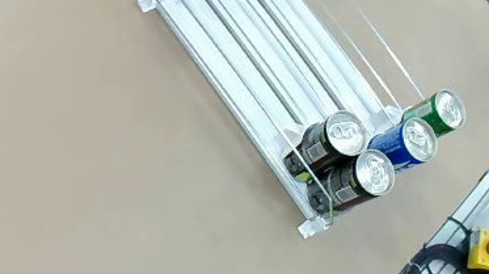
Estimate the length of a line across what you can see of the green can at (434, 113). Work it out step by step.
Actual size ≈ 4.7 cm
Edge pixels: (426, 99), (445, 133)
Apparent size = √((445 - 426)² + (133 - 99)²) = 39 px
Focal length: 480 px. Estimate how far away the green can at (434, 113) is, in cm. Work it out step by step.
Distance from the camera = focal length · actual size / apparent size = 480 · 4.7 / 39 = 57.8 cm
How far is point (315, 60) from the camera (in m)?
0.660
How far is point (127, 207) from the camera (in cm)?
53.0
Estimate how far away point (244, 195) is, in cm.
57.9
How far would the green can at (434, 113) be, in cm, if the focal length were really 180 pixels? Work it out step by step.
Distance from the camera = focal length · actual size / apparent size = 180 · 4.7 / 39 = 21.7 cm
